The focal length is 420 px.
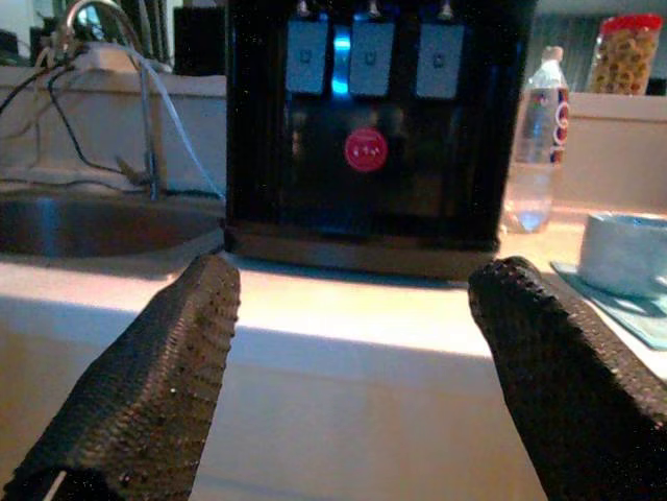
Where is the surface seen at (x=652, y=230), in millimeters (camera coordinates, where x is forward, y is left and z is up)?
(378, -288, 13)

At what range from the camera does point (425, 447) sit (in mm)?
303

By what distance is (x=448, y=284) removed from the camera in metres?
0.410

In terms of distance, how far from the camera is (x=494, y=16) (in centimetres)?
37.2

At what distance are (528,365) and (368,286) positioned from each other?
1.041 ft

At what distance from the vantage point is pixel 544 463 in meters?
0.073

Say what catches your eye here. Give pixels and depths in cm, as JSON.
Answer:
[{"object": "white bench", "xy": [344, 314], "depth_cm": 33.0}, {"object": "bluish mat", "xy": [626, 314], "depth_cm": 36.1}]

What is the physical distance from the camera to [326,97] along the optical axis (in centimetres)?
42.3

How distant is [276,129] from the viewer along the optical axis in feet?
1.429

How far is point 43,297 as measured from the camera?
32.0cm

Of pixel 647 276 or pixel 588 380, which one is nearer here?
pixel 588 380

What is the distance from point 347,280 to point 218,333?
326mm

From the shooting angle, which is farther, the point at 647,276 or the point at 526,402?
the point at 647,276

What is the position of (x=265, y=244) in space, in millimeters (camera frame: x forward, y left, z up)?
(430, 71, 0)

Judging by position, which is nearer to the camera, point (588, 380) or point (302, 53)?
point (588, 380)

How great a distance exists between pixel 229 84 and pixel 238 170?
0.085m

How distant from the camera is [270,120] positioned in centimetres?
43.2
